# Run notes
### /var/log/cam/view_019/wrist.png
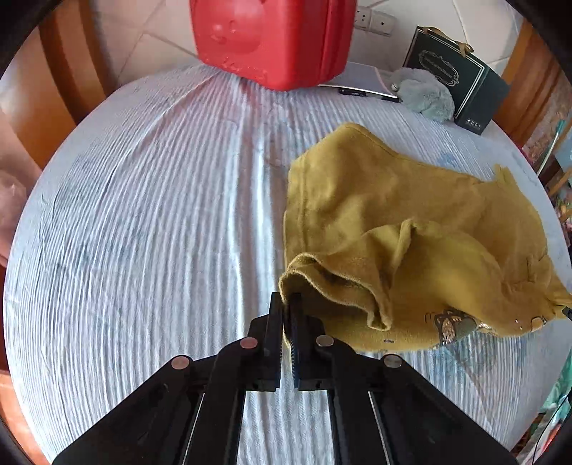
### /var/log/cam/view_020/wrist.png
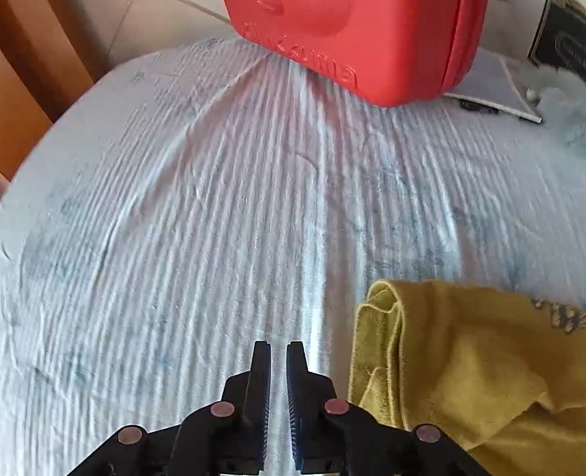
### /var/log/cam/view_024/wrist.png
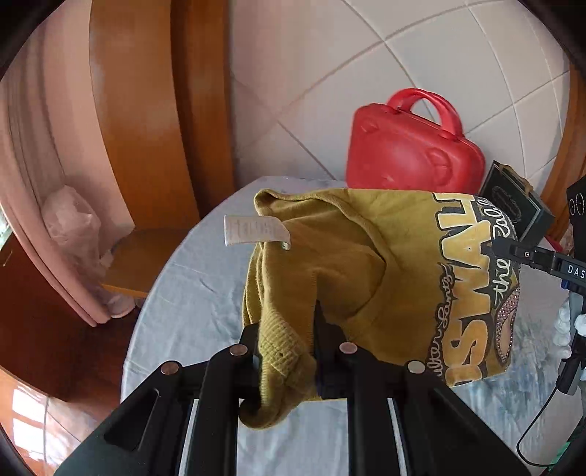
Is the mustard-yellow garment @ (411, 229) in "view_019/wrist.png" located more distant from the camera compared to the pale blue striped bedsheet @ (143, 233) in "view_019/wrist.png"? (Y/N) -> N
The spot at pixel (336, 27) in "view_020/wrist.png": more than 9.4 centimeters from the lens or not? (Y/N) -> Y
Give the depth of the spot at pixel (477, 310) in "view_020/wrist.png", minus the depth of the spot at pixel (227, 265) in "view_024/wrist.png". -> -23.8 centimeters
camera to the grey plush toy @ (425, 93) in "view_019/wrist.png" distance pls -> 27.2 centimeters
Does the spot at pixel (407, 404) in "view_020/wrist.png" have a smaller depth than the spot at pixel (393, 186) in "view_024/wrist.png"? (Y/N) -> Y
